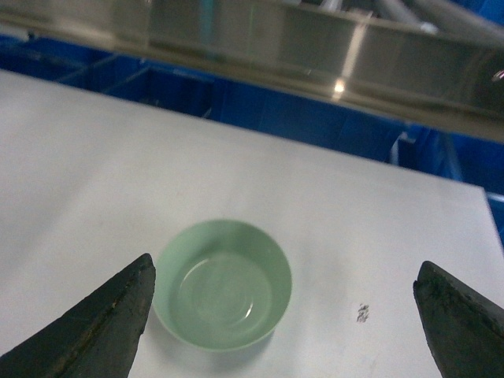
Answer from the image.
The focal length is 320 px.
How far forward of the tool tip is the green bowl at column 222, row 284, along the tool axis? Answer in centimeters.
15.3 cm
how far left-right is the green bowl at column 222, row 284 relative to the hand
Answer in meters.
left by 0.047 m
